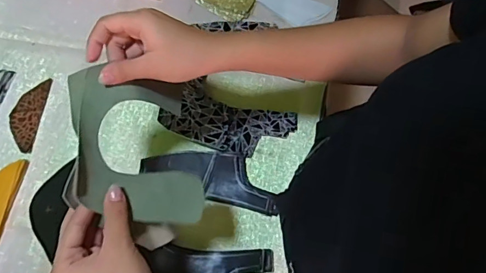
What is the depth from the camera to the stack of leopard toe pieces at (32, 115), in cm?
61.6
